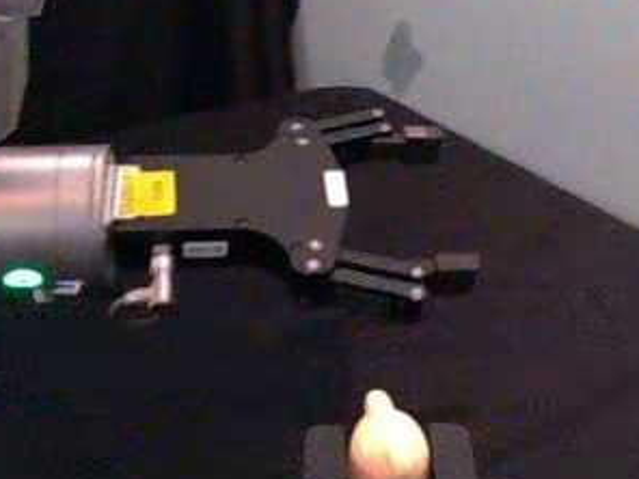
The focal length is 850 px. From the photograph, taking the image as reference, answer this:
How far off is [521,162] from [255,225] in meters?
0.394

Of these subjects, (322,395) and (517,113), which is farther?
(517,113)

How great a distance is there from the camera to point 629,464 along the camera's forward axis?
15.48 inches

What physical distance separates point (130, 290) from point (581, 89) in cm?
38.1

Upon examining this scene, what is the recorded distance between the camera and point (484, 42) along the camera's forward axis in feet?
2.243

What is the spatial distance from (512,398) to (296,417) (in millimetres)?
111

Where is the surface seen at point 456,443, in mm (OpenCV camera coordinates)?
(25, 36, 153)

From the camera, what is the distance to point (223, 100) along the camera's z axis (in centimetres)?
98.1

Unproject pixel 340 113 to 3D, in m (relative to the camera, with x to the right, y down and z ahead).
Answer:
(0.020, -0.121, 0.809)

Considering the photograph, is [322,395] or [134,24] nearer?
[322,395]

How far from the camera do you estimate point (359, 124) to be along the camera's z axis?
389mm

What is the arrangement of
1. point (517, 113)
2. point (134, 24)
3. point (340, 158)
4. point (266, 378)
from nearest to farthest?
point (340, 158), point (266, 378), point (517, 113), point (134, 24)

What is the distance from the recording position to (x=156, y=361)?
1.608ft

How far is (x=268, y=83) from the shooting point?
98.2 centimetres

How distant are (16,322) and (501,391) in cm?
29.3

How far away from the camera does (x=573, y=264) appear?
0.543 metres

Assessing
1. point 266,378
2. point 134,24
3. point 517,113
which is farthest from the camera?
point 134,24

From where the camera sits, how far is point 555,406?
1.407ft

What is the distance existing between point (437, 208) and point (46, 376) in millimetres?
295

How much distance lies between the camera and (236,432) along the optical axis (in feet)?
1.426

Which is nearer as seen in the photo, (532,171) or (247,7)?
(532,171)

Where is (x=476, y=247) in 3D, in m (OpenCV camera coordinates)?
(0.106, 0.005, 0.572)

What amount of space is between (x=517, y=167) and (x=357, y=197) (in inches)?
5.31
